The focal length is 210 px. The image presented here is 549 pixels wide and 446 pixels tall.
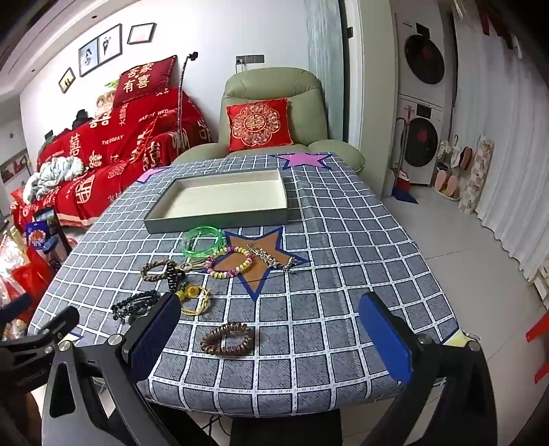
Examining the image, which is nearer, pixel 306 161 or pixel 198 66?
pixel 306 161

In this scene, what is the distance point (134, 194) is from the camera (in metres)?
0.567

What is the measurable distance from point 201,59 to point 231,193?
1834 mm

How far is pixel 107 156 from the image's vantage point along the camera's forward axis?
1.488 m

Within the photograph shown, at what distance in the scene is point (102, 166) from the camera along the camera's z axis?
1.492 metres

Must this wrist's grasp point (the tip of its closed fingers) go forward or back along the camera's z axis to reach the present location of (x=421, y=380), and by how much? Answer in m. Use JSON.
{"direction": "back", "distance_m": 0.088}

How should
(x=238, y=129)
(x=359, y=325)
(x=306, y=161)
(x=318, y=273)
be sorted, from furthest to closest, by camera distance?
(x=238, y=129) → (x=306, y=161) → (x=318, y=273) → (x=359, y=325)

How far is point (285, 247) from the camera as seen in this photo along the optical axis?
342 mm

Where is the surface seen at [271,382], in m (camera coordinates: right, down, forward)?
(0.003, 0.151, 0.177)

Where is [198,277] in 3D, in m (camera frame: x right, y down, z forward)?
(-0.104, 0.064, 0.299)

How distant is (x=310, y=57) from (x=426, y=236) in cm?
174.0

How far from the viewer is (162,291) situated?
0.906ft

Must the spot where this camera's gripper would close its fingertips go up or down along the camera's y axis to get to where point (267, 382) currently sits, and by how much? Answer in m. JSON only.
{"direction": "down", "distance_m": 0.114}

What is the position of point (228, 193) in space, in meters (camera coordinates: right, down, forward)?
(-0.099, -0.099, 0.500)

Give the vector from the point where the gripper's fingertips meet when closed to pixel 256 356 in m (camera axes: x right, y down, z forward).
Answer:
(-0.014, 0.098, 0.075)

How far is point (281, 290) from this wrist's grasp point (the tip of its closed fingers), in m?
0.151

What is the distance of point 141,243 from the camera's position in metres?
0.367

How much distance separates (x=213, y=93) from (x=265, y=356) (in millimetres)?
2053

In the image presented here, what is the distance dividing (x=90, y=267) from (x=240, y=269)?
330mm

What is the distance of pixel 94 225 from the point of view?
0.439m

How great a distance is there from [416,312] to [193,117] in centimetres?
192.2

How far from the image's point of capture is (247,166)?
65.3cm

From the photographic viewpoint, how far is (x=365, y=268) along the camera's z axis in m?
0.293

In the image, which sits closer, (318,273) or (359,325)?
(359,325)

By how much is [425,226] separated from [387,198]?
0.433m

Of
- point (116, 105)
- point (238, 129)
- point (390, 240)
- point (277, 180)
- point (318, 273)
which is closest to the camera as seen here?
point (318, 273)

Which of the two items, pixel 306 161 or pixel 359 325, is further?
pixel 306 161
